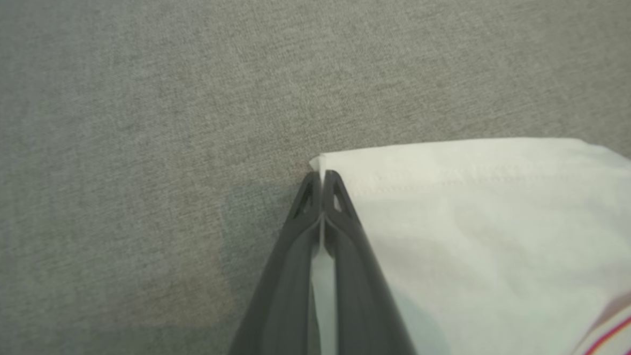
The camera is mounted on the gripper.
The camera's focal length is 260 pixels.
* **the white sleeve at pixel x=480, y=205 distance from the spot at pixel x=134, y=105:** 15 cm
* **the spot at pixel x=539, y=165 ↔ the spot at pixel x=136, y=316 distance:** 17 cm
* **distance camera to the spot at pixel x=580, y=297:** 9 cm
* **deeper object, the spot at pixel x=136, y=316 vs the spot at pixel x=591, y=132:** the spot at pixel x=591, y=132
